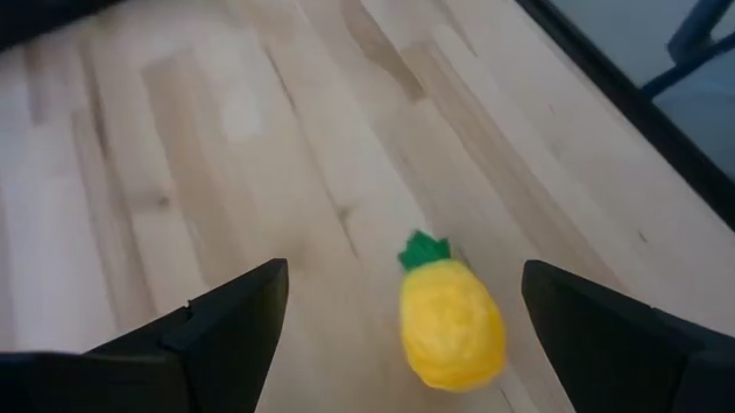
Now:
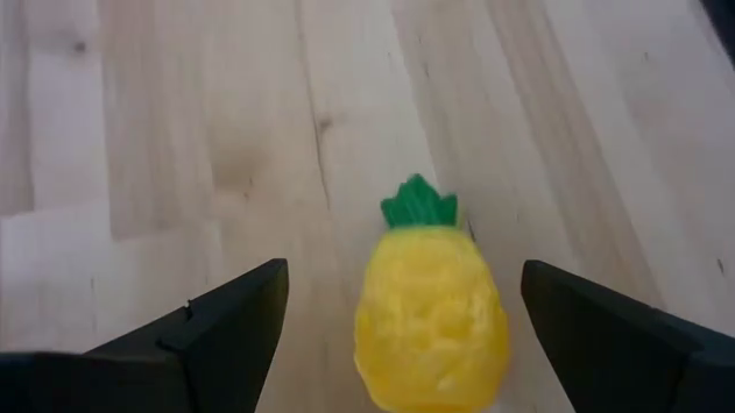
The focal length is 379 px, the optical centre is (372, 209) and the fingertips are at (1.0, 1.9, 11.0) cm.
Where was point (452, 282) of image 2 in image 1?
[456, 293]
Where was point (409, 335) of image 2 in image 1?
[435, 332]
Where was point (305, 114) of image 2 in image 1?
[329, 208]
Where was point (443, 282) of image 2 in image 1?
[450, 295]
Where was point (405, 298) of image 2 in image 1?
[428, 312]
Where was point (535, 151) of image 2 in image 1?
[495, 194]
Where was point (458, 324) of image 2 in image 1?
[464, 316]
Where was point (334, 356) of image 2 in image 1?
[391, 371]
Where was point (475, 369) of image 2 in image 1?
[481, 343]
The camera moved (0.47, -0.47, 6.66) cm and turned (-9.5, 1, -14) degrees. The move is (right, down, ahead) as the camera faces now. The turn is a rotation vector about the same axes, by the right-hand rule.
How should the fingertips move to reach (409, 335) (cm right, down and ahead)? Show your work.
In image 1: (435, 332)
Lens distortion: small
With the camera's turn undone = (435, 332) rotated by (9.5, -1, 14) degrees = (403, 276)
Disparity in y = 276 - 335 = -59 px
Pixels from centre = 276 - 209 = 67 px
Depth = (focal length × move down - pixels from centre × move ahead) / disparity = (379 × (-0.47) - 67 × 6.66) / (-59) = (-178.13 - 446.22) / (-59) = -624.35 / (-59) = 10.6 cm
Right of the camera = (x - centre x) × depth / focal length = (409 - 372) × 10.6 / 379 = 1.0 cm
Down from the camera = (y - centre y) × depth / focal length = (335 - 209) × 10.6 / 379 = 3.5 cm
From the fingertips = (right, down, depth) - fingertips = (1.0, 3.5, 10.6) - (1.0, 1.9, 11.0) = (0.0, 1.6, -0.4) cm
Between the fingers? maybe
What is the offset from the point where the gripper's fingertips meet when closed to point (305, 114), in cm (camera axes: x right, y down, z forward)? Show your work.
In image 1: (329, 208)
Lens distortion: small
With the camera's turn undone = (329, 208) rotated by (9.5, -1, 14) degrees = (331, 134)
Disparity in x = 331 - 305 = 26 px
Pixels from centre = 331 - 372 = -41 px
Depth = (focal length × move right - pixels from centre × move ahead) / disparity = (379 × 0.47 - (-41) × 6.66) / 26 = (178.13 - (-273.06)) / 26 = 451.19 / 26 = 17.4 cm
Right of the camera = (x - centre x) × depth / focal length = (305 - 372) × 17.4 / 379 = -3.1 cm
Down from the camera = (y - centre y) × depth / focal length = (114 - 209) × 17.4 / 379 = -4.4 cm
From the fingertips = (right, down, depth) - fingertips = (-3.1, -4.4, 17.4) - (1.0, 1.9, 11.0) = (-4.1, -6.3, 6.4) cm
Between the fingers? no
